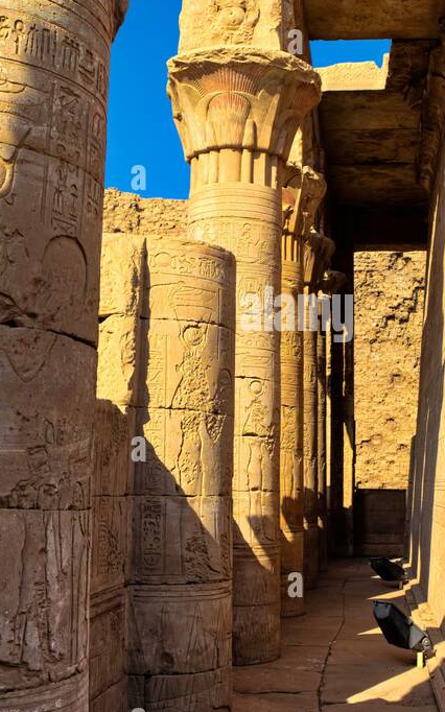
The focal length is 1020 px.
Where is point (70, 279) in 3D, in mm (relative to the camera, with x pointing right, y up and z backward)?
(-521, 265, -3565)

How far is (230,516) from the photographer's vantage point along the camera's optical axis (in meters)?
7.01

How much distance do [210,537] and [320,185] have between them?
766 cm

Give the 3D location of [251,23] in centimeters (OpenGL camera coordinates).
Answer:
(28, 320, -985)

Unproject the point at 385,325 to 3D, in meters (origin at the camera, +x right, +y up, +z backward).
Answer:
(4.59, 0.87, -28.36)

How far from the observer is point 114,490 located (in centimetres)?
600

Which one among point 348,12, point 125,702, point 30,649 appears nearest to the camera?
point 30,649

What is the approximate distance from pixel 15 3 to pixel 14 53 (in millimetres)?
168

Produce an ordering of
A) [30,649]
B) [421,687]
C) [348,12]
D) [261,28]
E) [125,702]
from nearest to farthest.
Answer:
[30,649]
[125,702]
[421,687]
[261,28]
[348,12]

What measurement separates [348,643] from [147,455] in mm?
4820

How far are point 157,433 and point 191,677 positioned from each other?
1.54 meters

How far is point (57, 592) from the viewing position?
3416 mm

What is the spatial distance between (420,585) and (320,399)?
4946mm

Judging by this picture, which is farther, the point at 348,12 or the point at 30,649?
the point at 348,12

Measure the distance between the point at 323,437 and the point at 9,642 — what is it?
14914 millimetres

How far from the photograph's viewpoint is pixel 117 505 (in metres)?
6.08

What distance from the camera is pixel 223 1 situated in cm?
989

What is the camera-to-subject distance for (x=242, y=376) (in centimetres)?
990

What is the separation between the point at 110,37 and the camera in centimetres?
394

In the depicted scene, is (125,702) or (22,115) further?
(125,702)

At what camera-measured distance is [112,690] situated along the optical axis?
5868 mm

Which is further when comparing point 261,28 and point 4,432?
point 261,28

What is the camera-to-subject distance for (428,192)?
1777 cm
